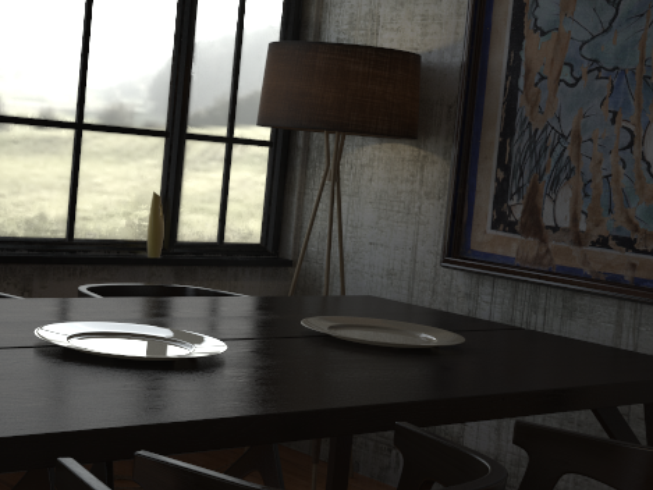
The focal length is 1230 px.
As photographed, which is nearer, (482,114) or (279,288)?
(482,114)

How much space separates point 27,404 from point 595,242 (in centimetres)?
320

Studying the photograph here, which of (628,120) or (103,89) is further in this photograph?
(103,89)

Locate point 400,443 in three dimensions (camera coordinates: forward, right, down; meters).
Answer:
(2.81, 0.16, 0.45)

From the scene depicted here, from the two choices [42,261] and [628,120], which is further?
[42,261]

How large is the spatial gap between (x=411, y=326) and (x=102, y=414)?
1866 millimetres

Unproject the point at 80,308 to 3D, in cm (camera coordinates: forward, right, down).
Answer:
(397, -80, 21)

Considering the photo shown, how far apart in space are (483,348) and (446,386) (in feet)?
2.53

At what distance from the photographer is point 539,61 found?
5.41 meters

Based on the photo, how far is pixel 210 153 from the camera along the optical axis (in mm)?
6218

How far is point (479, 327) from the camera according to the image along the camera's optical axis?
178 inches

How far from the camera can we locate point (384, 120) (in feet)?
18.0

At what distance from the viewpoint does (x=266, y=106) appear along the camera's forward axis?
18.4ft

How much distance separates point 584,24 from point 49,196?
2.46 metres

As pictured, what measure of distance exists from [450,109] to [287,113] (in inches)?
32.5

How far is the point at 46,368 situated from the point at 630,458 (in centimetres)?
136

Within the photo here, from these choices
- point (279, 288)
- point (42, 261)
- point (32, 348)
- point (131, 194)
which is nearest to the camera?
point (32, 348)

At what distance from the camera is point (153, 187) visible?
5996mm

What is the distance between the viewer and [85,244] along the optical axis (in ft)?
18.8

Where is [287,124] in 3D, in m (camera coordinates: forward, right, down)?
(5.49, -0.17, -0.54)

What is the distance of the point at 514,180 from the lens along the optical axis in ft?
18.0

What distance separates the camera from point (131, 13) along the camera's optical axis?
5782 millimetres

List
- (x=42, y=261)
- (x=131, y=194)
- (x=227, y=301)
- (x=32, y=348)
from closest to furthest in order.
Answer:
(x=32, y=348)
(x=227, y=301)
(x=42, y=261)
(x=131, y=194)
